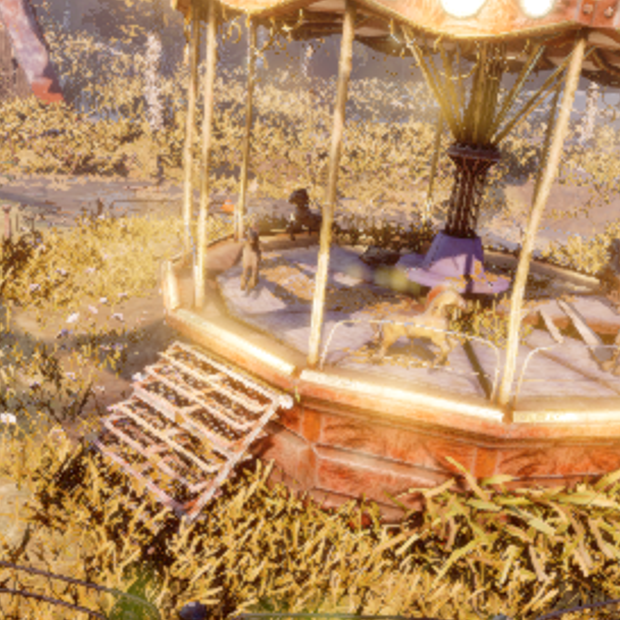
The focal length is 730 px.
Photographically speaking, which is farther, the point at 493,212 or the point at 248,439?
the point at 493,212

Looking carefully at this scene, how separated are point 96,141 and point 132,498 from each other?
2226 cm

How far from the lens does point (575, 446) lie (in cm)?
729

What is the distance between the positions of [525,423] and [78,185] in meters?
21.2

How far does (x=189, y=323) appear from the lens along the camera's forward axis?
820 centimetres

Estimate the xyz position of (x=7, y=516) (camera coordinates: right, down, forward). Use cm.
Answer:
(-274, 193, 690)

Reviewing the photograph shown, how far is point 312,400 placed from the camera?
7.19 m

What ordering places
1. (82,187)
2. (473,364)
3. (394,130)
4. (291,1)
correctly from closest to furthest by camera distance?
1. (291,1)
2. (473,364)
3. (82,187)
4. (394,130)

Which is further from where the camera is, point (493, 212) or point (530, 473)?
point (493, 212)

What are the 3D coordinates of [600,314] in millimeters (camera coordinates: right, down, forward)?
(4463, 92, 10684)

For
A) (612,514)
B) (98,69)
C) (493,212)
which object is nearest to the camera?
(612,514)

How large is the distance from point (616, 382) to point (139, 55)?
76373mm

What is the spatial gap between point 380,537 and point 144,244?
347 inches

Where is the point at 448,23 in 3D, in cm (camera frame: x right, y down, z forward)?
(112, -222, 578)

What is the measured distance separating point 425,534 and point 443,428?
1.21 meters

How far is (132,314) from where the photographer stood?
12649 mm

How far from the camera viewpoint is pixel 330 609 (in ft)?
19.5

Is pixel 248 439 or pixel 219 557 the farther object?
pixel 248 439

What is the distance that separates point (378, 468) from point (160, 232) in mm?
9538

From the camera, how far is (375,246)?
1205cm

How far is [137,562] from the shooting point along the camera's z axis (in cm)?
654

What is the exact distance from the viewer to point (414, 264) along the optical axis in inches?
401

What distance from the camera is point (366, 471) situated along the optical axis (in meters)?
7.53
